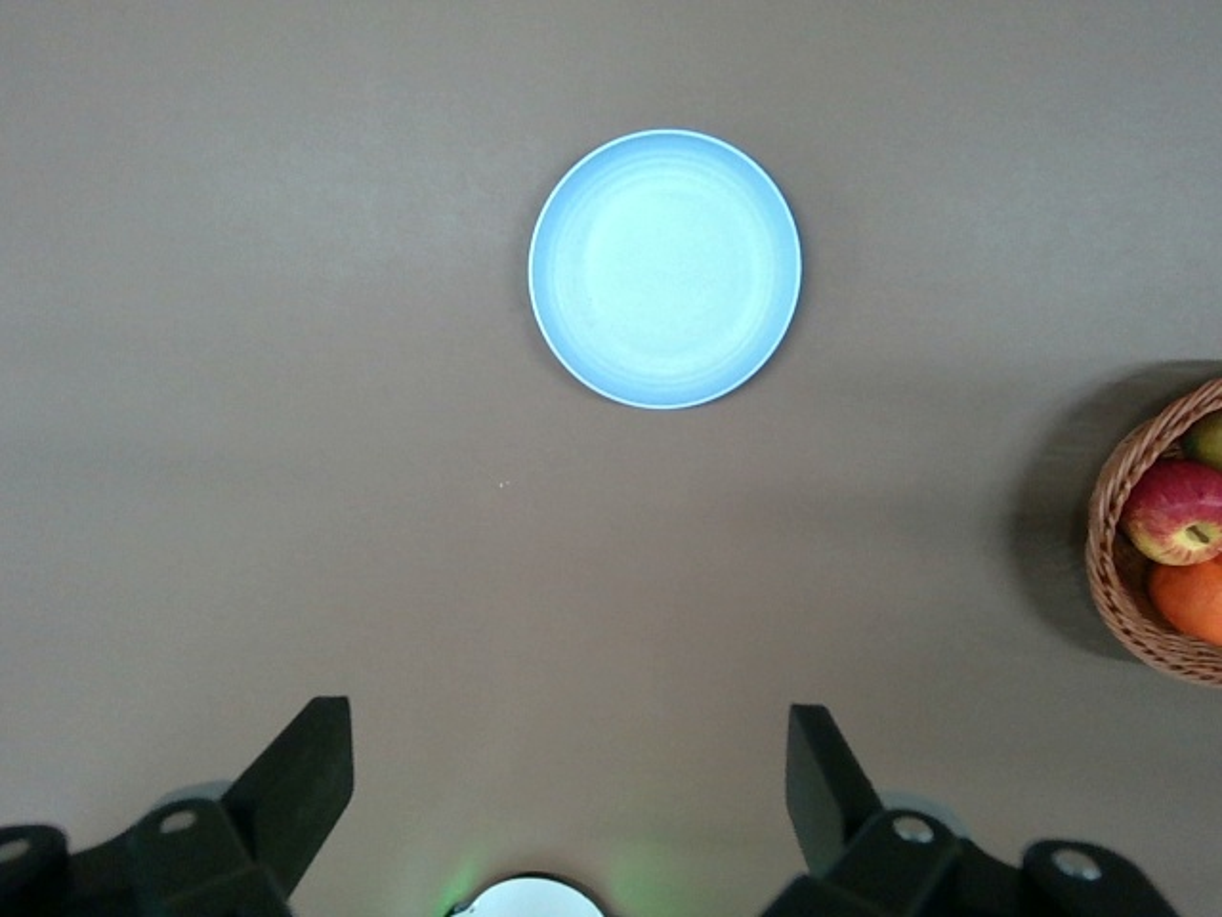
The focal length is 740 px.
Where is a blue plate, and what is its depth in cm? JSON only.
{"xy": [667, 268], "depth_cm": 55.5}
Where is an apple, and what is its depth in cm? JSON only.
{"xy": [1177, 512], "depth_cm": 50.1}
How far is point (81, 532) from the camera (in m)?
0.65
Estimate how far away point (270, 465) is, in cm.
62.3
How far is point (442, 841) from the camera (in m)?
0.70
